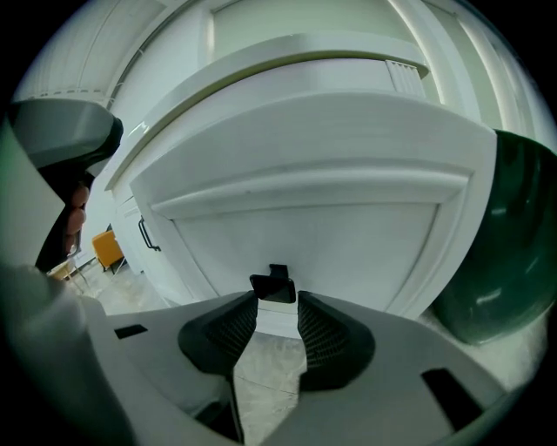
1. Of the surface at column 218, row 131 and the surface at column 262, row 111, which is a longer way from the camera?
The surface at column 218, row 131 is further.
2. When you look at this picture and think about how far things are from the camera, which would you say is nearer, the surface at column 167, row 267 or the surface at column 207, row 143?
The surface at column 207, row 143.
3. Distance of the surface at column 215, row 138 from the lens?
Approximately 15.2 cm.
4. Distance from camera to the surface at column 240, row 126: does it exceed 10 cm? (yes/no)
Yes.
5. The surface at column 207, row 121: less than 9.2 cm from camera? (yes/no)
No.
